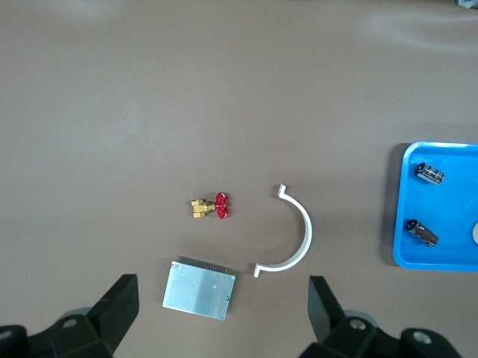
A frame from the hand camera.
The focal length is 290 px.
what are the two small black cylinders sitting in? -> the blue tray
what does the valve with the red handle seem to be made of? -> its body looks like brass or a similar gold-coloured metal.
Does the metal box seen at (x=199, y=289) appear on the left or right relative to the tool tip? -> left
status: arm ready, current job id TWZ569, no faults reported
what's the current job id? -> TWZ569
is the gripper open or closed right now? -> it's open
